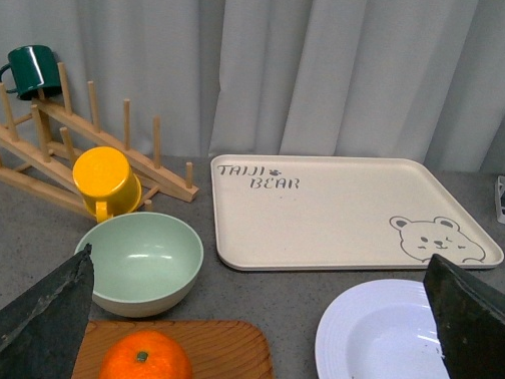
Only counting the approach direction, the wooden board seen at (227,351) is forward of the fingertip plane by 18.0 cm.
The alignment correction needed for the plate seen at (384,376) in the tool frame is 14.8 cm right and 27.7 cm down.
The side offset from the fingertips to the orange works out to 6.5 cm left.
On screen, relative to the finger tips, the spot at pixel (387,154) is higher.
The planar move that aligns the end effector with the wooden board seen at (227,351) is 0.2 cm left and 26.1 cm down.
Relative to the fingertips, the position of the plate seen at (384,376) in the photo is lower.
